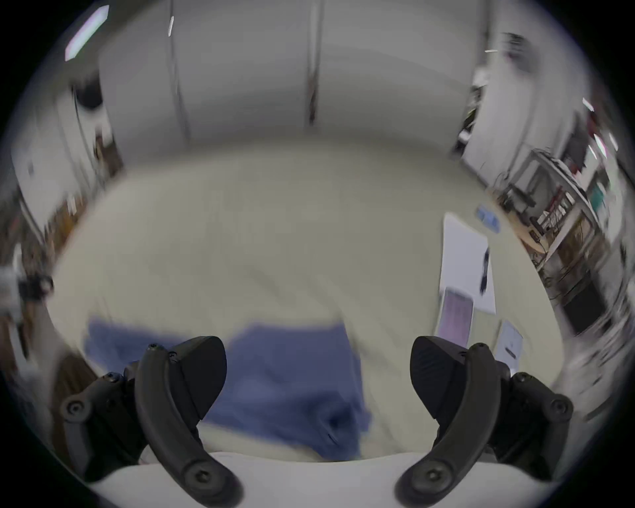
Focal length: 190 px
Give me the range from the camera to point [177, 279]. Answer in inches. Estimated at 12.7 in.
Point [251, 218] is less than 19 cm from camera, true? no
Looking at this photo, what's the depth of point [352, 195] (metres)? Point [352, 195] sits about 0.470 m away.
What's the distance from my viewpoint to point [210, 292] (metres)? The camera is 0.311 m from point [210, 292].
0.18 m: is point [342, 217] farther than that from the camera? yes
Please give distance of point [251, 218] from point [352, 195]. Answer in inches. Roughly 10.2 in in a straight line.
